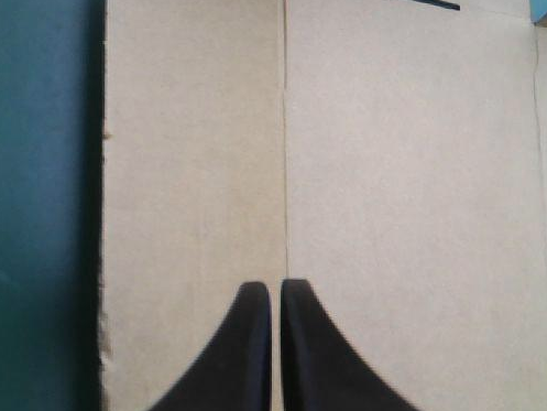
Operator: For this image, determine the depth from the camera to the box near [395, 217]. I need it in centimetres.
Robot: About 29.2 cm
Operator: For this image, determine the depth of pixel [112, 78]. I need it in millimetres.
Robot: About 239 mm
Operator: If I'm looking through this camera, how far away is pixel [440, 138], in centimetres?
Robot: About 31.1 cm
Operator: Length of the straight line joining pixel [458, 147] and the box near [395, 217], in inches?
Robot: About 2.4 in
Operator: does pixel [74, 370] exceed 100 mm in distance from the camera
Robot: Yes
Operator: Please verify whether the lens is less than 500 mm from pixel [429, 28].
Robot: Yes
